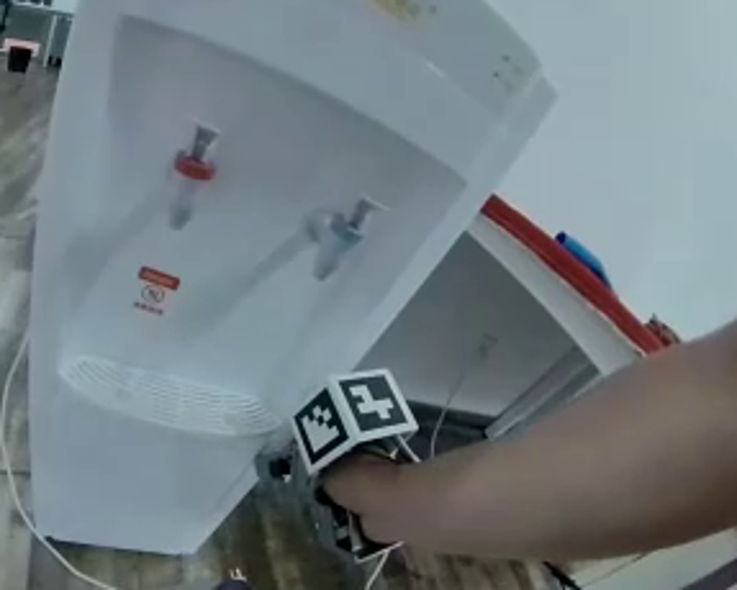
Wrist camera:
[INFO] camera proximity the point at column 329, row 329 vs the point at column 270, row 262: The point at column 270, row 262.
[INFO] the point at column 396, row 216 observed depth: 29.8 cm.
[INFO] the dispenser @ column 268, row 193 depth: 26.0 cm.
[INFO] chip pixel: Not in view.
